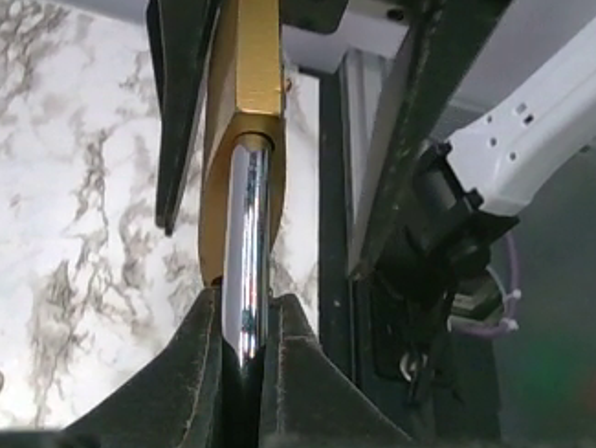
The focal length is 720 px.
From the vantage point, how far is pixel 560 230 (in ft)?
2.519

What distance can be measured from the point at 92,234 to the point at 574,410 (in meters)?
0.439

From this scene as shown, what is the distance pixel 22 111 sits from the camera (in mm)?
621

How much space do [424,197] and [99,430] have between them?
1.599 feet

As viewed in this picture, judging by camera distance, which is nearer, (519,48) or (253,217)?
(253,217)

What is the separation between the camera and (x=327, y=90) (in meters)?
0.785

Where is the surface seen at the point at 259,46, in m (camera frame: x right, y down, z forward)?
(-0.008, -0.036, 0.144)

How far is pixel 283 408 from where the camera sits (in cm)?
8.6

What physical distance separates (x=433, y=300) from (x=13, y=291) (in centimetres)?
33.8

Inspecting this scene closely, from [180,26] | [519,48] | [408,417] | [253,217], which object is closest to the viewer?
[253,217]

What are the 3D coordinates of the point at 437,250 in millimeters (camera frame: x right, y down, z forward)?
(106, 20, 550)

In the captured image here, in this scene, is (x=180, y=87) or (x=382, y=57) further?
(x=382, y=57)

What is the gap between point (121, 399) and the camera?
0.296ft

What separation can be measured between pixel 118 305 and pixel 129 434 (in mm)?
481

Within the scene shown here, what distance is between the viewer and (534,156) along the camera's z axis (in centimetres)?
49.7

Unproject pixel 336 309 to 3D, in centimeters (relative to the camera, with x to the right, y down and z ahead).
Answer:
(3.2, 7.2, 61.3)

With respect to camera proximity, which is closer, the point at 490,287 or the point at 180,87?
the point at 180,87

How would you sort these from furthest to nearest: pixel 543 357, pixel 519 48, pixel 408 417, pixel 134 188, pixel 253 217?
pixel 519 48
pixel 543 357
pixel 134 188
pixel 408 417
pixel 253 217

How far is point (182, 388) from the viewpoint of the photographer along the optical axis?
0.307ft

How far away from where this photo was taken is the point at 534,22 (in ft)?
2.574

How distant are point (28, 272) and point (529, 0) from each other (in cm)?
57.1

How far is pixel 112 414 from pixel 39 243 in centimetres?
49.8

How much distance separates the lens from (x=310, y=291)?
611mm
